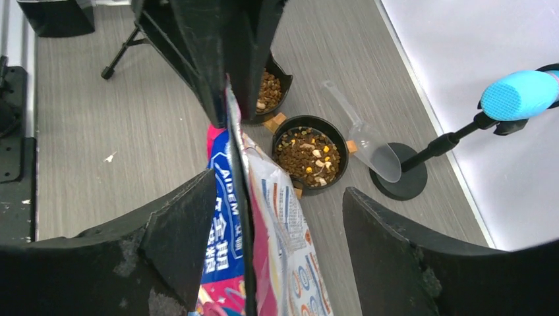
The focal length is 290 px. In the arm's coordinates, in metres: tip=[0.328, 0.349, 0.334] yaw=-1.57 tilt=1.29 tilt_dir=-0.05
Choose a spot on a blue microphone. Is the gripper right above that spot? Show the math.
Blue microphone: at (523, 93)
Spot straight below the gripper: (237, 249)
Error right in the image ≈ 0.219 m
Error up in the image ≈ 0.107 m
Image right, in the arm's axes = (cos(yaw), sin(yaw)) = (cos(-1.57), sin(-1.57)) = (0.001, -1.000)
Image up, in the arm's axes = (-sin(yaw), cos(yaw)) = (1.000, 0.001)
Move = error right * image right + error up * image up = 0.219 * (0.001, -1.000) + 0.107 * (1.000, 0.001) = (0.107, -0.219) m
New position = tip + move = (0.328, 0.349) + (0.107, -0.219) = (0.435, 0.130) m
Distance to move = sqrt(0.107^2 + (-0.219)^2) = 0.244 m
Lined up (within 0.02 m)? 0.244 >= 0.02, so no
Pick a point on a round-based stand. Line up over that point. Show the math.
Round-based stand: at (402, 190)
Spot straight below the gripper: (237, 249)
Error right in the image ≈ 0.282 m
Error up in the image ≈ 0.105 m
Image right, in the arm's axes = (cos(yaw), sin(yaw)) = (cos(-1.57), sin(-1.57)) = (0.001, -1.000)
Image up, in the arm's axes = (-sin(yaw), cos(yaw)) = (1.000, 0.001)
Move = error right * image right + error up * image up = 0.282 * (0.001, -1.000) + 0.105 * (1.000, 0.001) = (0.105, -0.282) m
New position = tip + move = (0.328, 0.349) + (0.105, -0.282) = (0.433, 0.067) m
Distance to move = sqrt(0.105^2 + (-0.282)^2) = 0.301 m
Lined up to begin with (within 0.02 m)? 0.301 >= 0.02, so no
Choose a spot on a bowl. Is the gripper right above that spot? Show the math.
Bowl: at (311, 122)
Spot straight below the gripper: (237, 249)
Error right in the image ≈ 0.109 m
Error up in the image ≈ 0.208 m
Image right, in the arm's axes = (cos(yaw), sin(yaw)) = (cos(-1.57), sin(-1.57)) = (0.001, -1.000)
Image up, in the arm's axes = (-sin(yaw), cos(yaw)) = (1.000, 0.001)
Move = error right * image right + error up * image up = 0.109 * (0.001, -1.000) + 0.208 * (1.000, 0.001) = (0.208, -0.109) m
New position = tip + move = (0.328, 0.349) + (0.208, -0.109) = (0.536, 0.240) m
Distance to move = sqrt(0.208^2 + (-0.109)^2) = 0.235 m
Lined up (within 0.02 m)? 0.235 >= 0.02, so no
